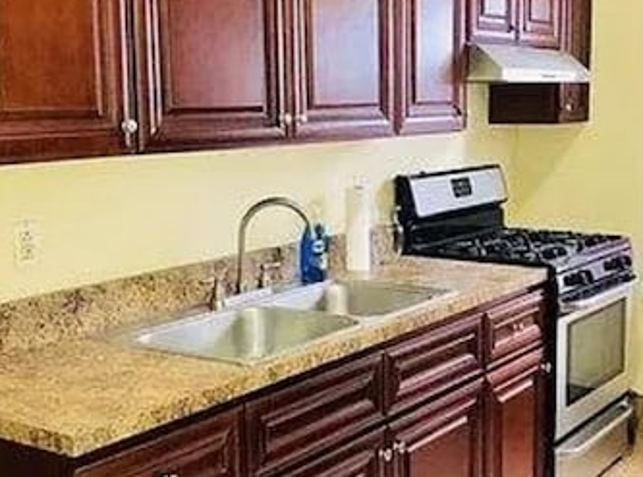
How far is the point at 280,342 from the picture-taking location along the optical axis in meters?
2.90

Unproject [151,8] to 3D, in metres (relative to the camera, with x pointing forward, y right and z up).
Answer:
(2.30, -0.38, 0.51)

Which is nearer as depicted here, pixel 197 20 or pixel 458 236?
pixel 197 20

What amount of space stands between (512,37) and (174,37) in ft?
5.74

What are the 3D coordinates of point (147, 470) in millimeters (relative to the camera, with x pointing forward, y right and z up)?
(2001, -339, -453)

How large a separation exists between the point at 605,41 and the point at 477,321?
1.81 meters

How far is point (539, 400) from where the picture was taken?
3432 millimetres

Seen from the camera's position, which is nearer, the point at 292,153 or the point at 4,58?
the point at 4,58

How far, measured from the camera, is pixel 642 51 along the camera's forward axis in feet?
13.8

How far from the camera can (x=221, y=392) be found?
2123 millimetres

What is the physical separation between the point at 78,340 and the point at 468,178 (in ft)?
6.52

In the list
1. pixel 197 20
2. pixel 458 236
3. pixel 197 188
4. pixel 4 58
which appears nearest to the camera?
pixel 4 58

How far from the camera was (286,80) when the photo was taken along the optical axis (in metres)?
2.70

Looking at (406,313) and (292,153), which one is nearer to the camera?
(406,313)

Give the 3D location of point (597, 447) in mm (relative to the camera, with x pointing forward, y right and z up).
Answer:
(3834, 1063, -803)

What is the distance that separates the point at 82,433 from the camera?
6.12 ft

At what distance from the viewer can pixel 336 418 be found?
8.23ft

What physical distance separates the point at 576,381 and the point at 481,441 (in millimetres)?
721

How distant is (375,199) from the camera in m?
3.67

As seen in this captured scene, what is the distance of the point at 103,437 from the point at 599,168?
119 inches

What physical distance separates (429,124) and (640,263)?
1.49 m

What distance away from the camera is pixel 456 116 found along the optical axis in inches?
138

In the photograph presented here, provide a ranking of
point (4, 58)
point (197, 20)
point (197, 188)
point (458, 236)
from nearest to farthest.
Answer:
point (4, 58) < point (197, 20) < point (197, 188) < point (458, 236)
